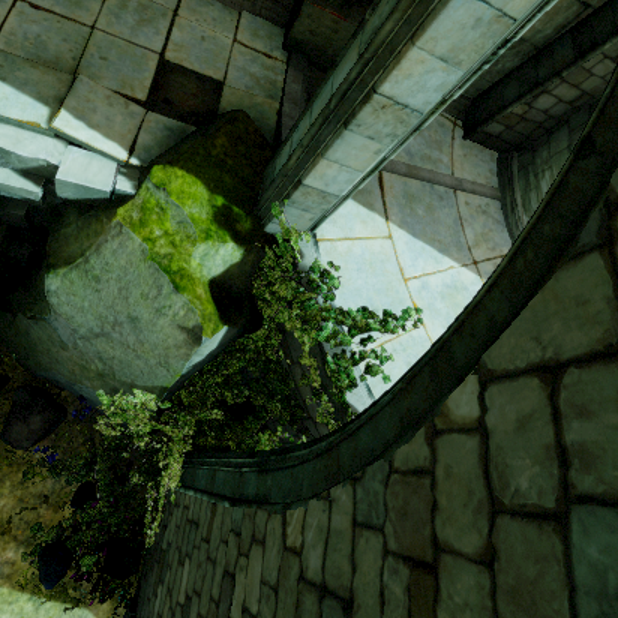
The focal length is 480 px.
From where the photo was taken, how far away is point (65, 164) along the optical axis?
5344 mm

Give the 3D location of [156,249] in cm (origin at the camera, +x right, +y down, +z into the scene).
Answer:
(-168, -70, 550)

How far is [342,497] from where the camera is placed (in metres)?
2.53

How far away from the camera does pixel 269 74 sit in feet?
21.7

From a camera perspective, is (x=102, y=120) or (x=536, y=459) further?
(x=102, y=120)

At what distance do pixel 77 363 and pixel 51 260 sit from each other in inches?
66.0

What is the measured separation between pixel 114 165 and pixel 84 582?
19.3 ft

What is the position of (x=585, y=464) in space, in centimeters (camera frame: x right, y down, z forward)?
(76, 42, 131)

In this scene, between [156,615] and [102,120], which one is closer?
[102,120]

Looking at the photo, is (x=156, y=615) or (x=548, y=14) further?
(x=548, y=14)

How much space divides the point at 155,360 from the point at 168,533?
2151mm

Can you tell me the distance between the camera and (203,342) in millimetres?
5829

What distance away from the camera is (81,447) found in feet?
25.5

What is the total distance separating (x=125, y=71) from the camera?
18.8 feet

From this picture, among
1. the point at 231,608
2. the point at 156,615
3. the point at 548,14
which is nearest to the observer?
the point at 231,608

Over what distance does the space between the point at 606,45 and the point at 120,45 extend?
6.33m

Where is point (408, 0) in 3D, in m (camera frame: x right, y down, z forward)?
(0.66, -2.04, 2.92)

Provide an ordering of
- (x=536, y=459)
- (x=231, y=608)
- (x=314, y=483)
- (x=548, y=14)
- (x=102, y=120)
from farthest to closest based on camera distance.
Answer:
1. (x=548, y=14)
2. (x=102, y=120)
3. (x=231, y=608)
4. (x=314, y=483)
5. (x=536, y=459)

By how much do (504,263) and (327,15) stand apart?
5761mm

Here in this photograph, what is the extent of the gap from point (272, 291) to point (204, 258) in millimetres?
1331

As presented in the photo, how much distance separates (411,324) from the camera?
238 inches

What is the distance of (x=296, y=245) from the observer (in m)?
5.44

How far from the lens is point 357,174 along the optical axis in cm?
464
